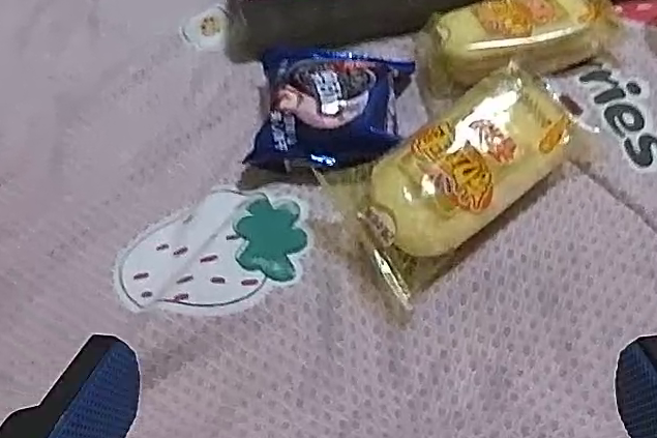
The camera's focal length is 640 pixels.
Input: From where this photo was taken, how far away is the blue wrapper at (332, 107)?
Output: Approximately 25.2 cm.
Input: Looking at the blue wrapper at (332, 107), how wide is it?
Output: Best guess: 5.2 cm.
